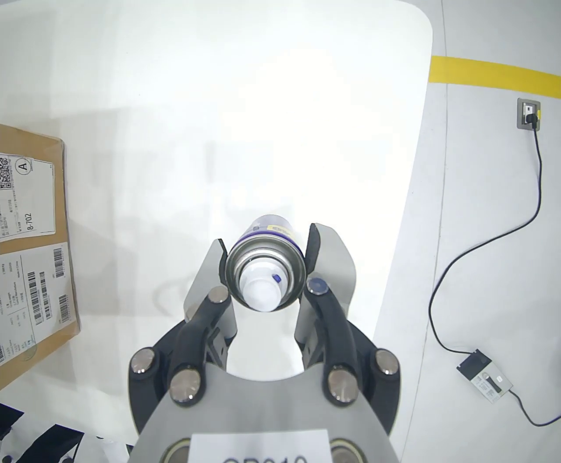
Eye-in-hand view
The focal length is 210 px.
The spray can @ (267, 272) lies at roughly 9.2 cm from the camera.
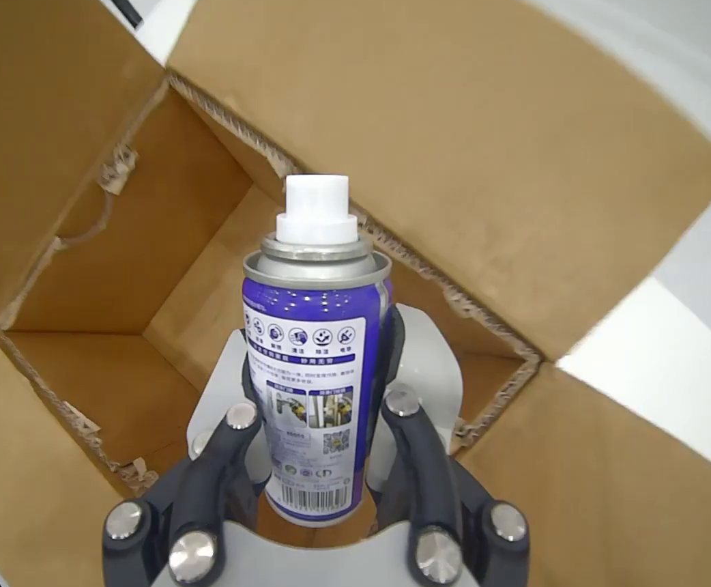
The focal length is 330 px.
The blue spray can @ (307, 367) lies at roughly 8.7 cm from the camera.
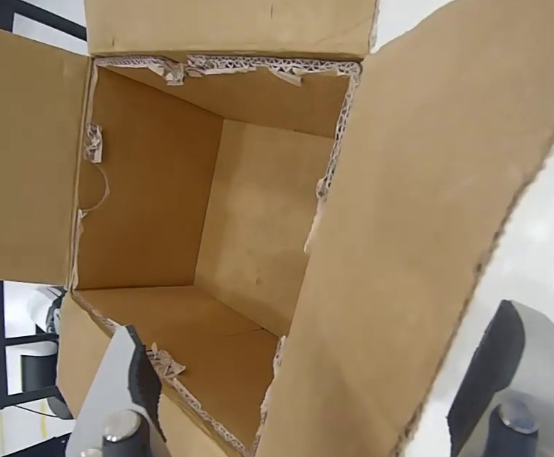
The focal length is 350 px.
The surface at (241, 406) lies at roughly 25.8 cm from the camera.
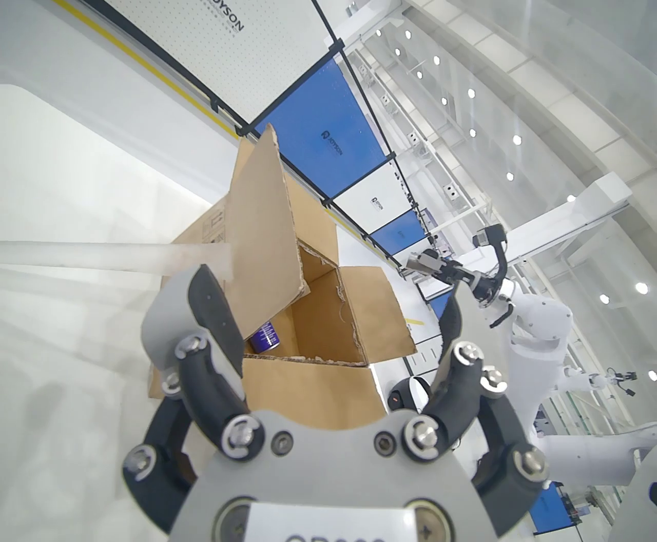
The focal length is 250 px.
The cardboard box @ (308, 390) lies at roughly 29.4 cm from the camera.
